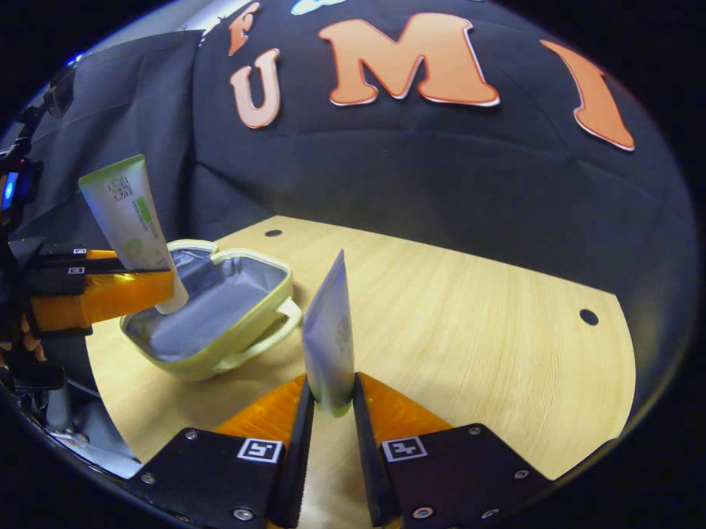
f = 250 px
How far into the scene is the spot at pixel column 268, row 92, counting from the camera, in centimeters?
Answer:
Estimated at 50.3 cm.
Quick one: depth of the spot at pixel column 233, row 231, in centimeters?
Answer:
About 91.0 cm.
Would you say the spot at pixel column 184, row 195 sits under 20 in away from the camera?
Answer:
no
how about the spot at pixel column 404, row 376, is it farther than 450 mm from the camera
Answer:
no
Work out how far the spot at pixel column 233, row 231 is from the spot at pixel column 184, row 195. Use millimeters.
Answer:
Just about 334 mm.
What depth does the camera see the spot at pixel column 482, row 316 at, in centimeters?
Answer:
Around 35.6 cm.
